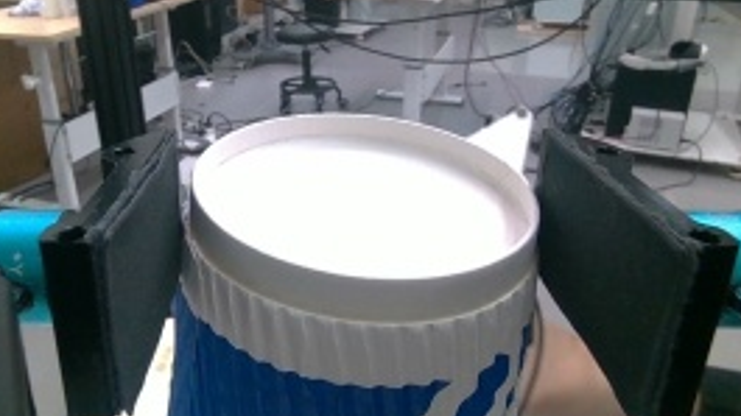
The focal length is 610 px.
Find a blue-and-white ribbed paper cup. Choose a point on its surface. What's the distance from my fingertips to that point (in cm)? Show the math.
Where the fingertips would meet: at (356, 207), depth ~ 11.4 cm
Blue-and-white ribbed paper cup: at (356, 300), depth ~ 7.9 cm
Forward = object depth - fingertip depth = 7.9 - 11.4 = -3.5 cm
Right of the fingertips ~ -0.3 cm
Down from the fingertips ~ 1.0 cm
Total distance = sqrt(forward**2 + right**2 + down**2) = sqrt((-3.5)**2 + (-0.3)**2 + 1.0**2) = 3.7 cm
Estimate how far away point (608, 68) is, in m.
2.821
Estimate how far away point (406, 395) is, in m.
0.082
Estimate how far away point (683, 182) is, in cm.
247.0
